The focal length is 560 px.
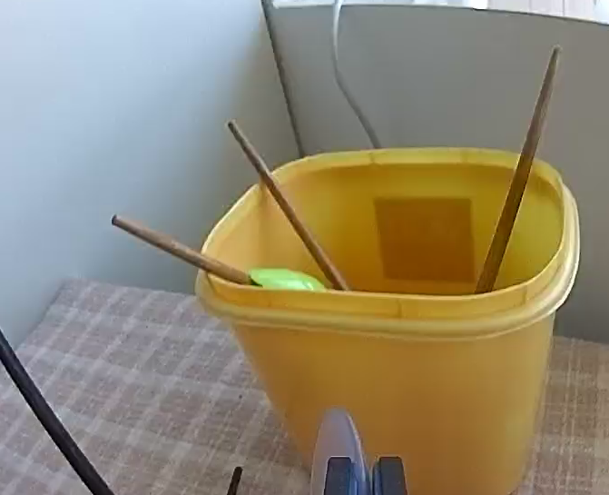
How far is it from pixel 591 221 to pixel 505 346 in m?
0.208

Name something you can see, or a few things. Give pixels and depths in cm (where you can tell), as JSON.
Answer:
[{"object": "yellow tub", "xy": [401, 352], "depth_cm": 17.9}, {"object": "clear plastic spoon", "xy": [331, 442]}]

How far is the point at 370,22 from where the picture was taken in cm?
42.4

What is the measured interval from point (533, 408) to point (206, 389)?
0.714ft

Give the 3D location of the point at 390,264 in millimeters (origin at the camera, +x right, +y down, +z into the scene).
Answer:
(45, 9, 291)

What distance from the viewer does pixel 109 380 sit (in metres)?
0.384

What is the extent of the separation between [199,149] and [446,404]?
423 millimetres

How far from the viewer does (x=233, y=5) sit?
20.29 inches

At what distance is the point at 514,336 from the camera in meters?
0.167

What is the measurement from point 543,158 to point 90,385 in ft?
1.167

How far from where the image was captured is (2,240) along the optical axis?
0.459m

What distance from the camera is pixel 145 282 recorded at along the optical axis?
0.564 metres

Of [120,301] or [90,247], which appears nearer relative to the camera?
[120,301]

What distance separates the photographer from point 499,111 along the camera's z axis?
1.173ft

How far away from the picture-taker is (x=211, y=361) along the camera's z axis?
37.5 cm

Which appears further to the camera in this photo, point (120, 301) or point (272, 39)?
point (272, 39)

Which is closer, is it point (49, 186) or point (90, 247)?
point (49, 186)

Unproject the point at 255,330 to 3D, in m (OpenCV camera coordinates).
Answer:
(-0.018, 0.029, 0.200)
